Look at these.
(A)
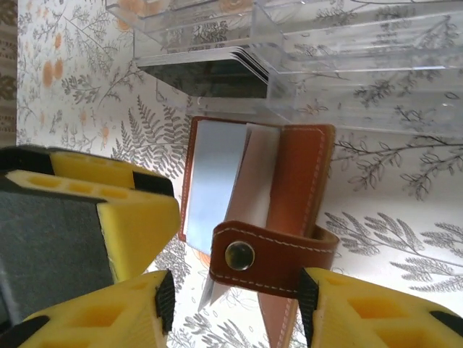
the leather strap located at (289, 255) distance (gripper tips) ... 2.0cm
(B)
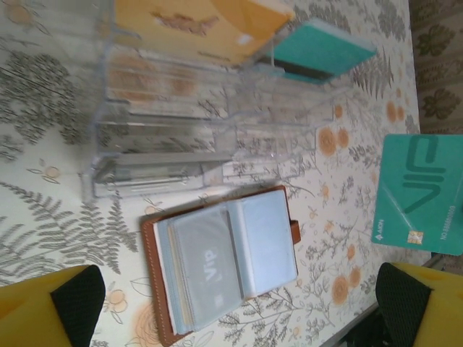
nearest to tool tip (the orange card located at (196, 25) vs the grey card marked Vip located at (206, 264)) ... the orange card
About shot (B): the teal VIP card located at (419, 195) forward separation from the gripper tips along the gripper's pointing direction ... 7.7cm
